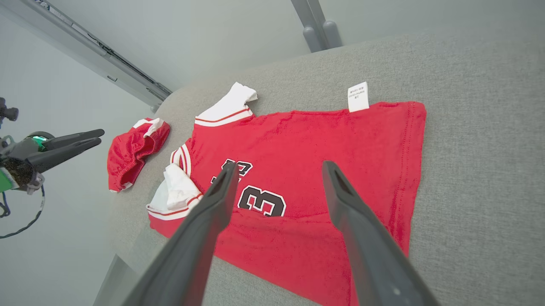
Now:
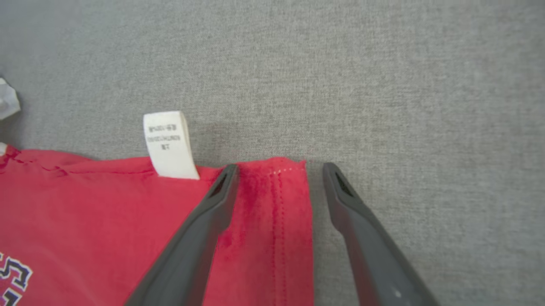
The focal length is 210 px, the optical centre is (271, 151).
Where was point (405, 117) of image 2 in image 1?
[477, 139]
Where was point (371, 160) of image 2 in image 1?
[458, 158]
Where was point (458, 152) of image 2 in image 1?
[507, 156]
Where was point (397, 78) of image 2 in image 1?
[472, 122]
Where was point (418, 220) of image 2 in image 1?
[484, 186]
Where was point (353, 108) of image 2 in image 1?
[448, 134]
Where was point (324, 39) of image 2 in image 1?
[431, 103]
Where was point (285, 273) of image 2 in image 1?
[409, 206]
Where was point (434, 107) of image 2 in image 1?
[493, 135]
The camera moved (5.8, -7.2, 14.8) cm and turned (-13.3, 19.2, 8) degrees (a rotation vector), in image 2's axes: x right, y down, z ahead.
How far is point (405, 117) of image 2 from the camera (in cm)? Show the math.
Same point in image 1: (477, 139)
Lens distortion: too large to triangulate
Estimated depth ≈ 10.3 cm
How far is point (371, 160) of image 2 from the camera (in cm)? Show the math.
Same point in image 1: (458, 158)
Lens distortion: small
Without the rotation = (458, 158) rotated by (13.3, -19.2, -8) degrees = (358, 94)
Parallax in y = 94 - 160 = -66 px
Pixels from centre = 94 - 151 = -57 px
Depth = (focal length × move down - pixels from centre × move ahead) / parallax = (210 × (-7.2) - (-57) × 14.8) / (-66) = (-1512 - (-843.6)) / (-66) = -668.4 / (-66) = 10.1 cm
